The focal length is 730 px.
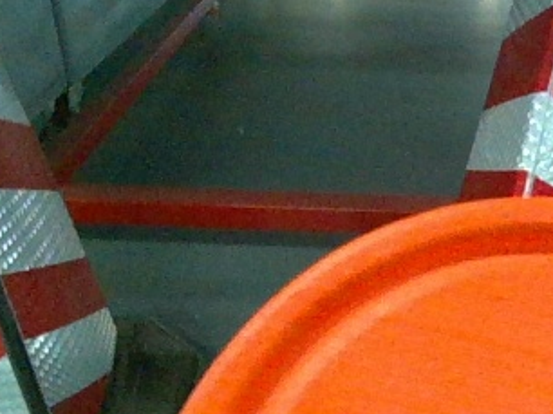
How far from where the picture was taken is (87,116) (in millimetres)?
1245

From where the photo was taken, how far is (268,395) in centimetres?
9.8

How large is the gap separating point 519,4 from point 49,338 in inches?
19.02

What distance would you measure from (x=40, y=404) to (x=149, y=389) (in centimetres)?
17.5

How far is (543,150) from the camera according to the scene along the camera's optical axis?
1.731 feet

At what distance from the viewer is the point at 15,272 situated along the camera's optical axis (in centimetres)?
60.9

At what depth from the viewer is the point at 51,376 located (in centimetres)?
65.2

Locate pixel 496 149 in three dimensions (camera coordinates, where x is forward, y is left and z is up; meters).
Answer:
(0.589, -0.182, 0.049)

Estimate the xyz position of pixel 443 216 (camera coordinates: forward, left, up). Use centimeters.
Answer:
(9.5, -2.2, -0.1)

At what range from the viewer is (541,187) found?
21.01 inches

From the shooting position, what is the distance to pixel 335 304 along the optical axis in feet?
0.324

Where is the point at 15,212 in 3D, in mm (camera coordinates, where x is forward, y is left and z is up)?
(615, 206, -5)

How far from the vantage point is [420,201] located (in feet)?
3.007

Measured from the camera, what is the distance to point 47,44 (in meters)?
1.387
